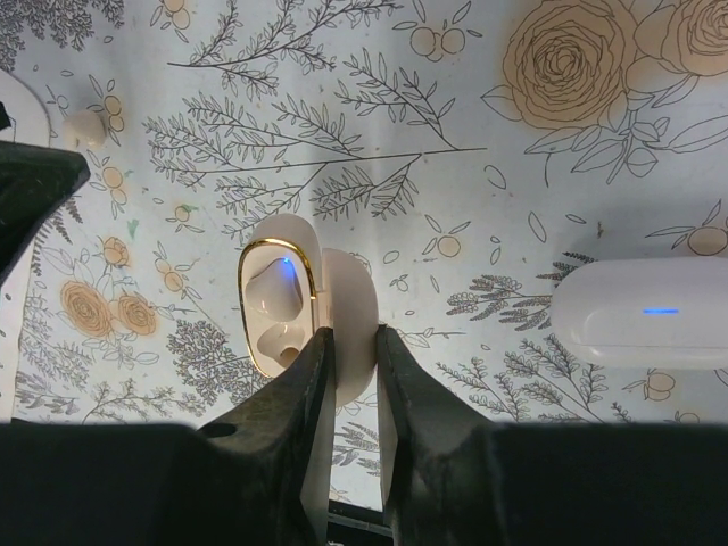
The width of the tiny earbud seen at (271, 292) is 0.6 inches.
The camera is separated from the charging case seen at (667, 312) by 6.2 inches.
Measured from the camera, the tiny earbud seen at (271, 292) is 5.6 inches away.
